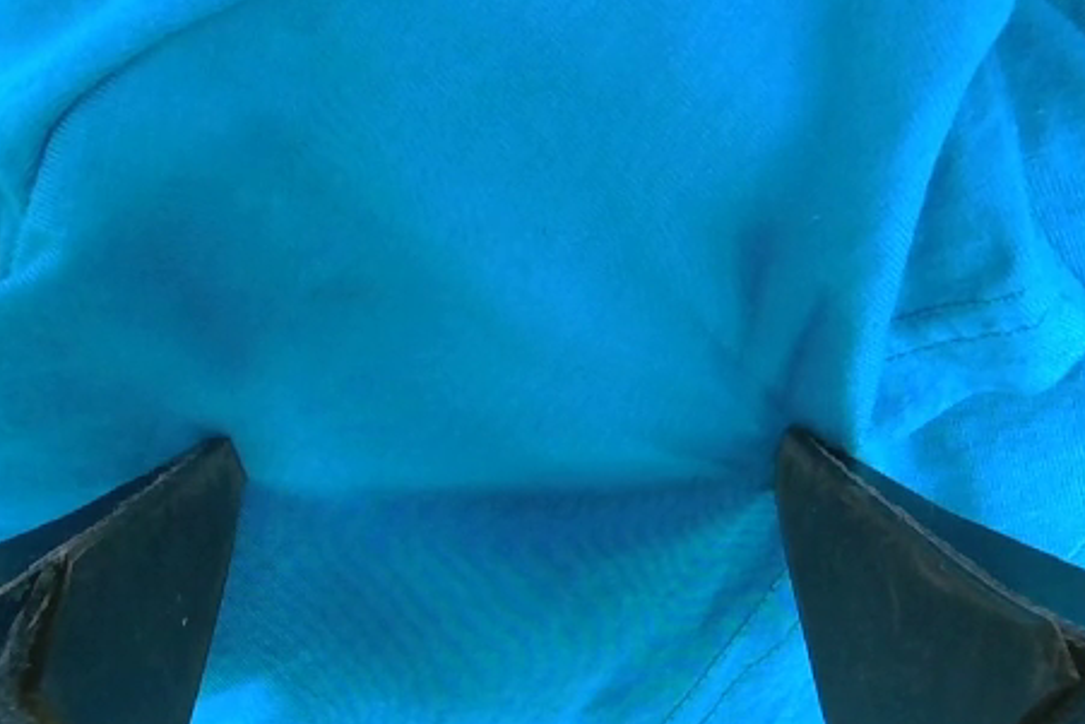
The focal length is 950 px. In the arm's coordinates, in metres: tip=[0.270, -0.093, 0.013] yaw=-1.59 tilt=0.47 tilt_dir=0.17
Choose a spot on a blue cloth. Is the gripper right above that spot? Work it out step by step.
Blue cloth: pixel (487, 143)
Spot straight below the gripper: (503, 463)
Gap right in the image: about -0.001 m
Gap up in the image: about 0.051 m
Image right, in the arm's axes = (cos(yaw), sin(yaw)) = (cos(-1.59), sin(-1.59)) = (-0.019, -1.000)
Image up, in the arm's axes = (-sin(yaw), cos(yaw)) = (1.000, -0.019)
Move = gap right * image right + gap up * image up = -0.001 * (-0.019, -1.000) + 0.051 * (1.000, -0.019) = (0.051, 0.000) m
Goal = tip + move = (0.270, -0.093) + (0.051, 0.000) = (0.321, -0.093) m
Length of the move = sqrt(0.051^2 + 0.000^2) = 0.051 m
Lined up (within 0.02 m)? 0.051 >= 0.02, so no
